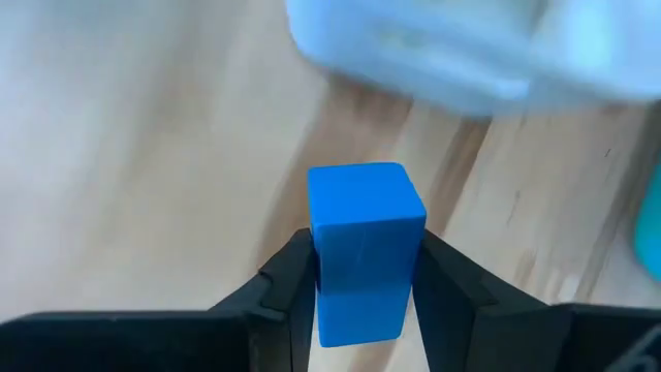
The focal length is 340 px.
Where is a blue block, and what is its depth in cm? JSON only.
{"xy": [368, 215], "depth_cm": 8.7}
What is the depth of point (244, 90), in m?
0.159
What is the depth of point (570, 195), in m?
0.186
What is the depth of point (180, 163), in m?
0.156
